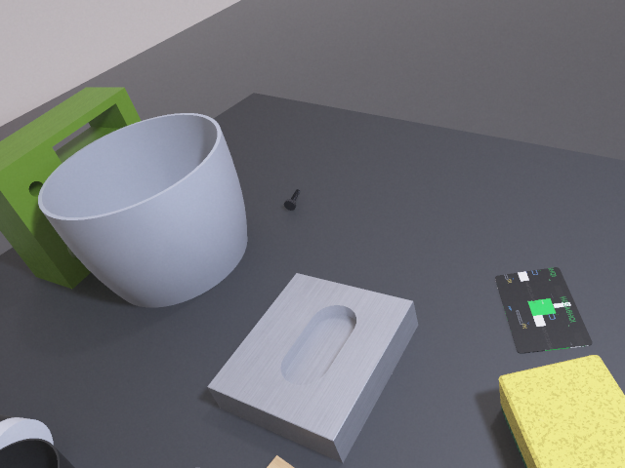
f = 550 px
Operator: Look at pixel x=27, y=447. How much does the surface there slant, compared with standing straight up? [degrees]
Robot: ~0°.
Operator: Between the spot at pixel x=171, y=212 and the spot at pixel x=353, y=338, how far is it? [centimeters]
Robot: ~19.8 centimetres.
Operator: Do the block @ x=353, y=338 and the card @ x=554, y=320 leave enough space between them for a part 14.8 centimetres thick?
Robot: No.
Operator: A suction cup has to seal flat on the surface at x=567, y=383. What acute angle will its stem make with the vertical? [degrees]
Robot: ~0°.
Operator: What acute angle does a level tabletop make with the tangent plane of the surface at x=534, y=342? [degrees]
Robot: ~0°.
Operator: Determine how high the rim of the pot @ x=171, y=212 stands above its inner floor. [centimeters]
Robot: ~12.9 centimetres.
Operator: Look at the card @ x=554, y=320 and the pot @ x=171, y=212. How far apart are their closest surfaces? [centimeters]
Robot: ~25.8 centimetres.
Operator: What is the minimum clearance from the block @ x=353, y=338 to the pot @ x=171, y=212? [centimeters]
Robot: ~8.9 centimetres.
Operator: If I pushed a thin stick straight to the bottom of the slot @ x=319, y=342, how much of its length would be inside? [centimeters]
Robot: ~1.2 centimetres.
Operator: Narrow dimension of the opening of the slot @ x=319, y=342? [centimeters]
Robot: ~4.0 centimetres.
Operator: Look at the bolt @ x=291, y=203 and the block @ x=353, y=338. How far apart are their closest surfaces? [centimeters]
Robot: ~14.4 centimetres.
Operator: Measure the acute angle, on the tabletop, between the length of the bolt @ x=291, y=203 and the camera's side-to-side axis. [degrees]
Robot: ~70°.
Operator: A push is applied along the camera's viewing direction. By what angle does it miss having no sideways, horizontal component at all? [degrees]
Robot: ~53°.
